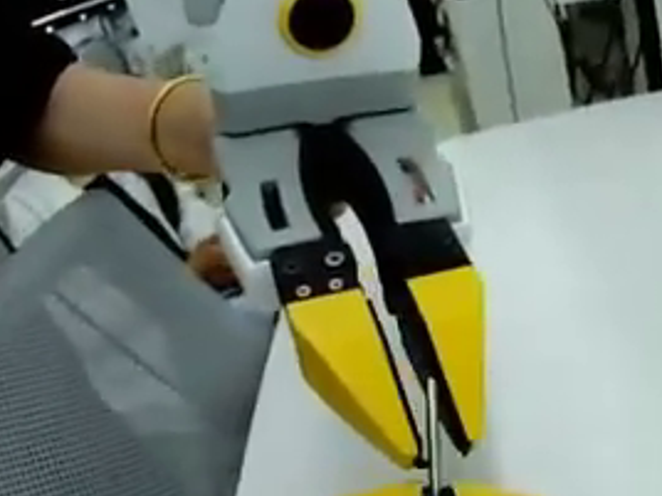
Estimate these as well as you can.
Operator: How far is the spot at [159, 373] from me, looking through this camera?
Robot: It's about 300 mm away.
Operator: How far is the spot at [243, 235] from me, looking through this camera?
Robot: It's about 154 mm away.
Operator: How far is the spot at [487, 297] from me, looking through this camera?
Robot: It's about 327 mm away.
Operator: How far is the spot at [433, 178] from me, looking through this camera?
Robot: It's about 169 mm away.
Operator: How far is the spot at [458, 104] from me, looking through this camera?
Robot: It's about 2858 mm away.
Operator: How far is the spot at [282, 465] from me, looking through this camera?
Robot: It's about 271 mm away.
